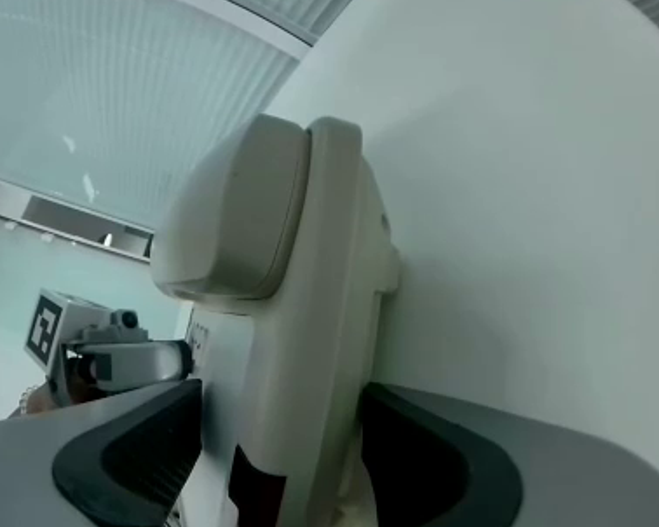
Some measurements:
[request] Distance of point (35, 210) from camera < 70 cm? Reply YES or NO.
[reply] NO
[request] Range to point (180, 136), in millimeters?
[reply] 531
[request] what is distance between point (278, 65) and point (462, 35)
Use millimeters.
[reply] 393
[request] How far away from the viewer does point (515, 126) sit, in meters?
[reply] 0.094
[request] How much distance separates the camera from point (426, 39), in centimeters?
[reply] 14.2
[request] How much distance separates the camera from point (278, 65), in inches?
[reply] 15.5
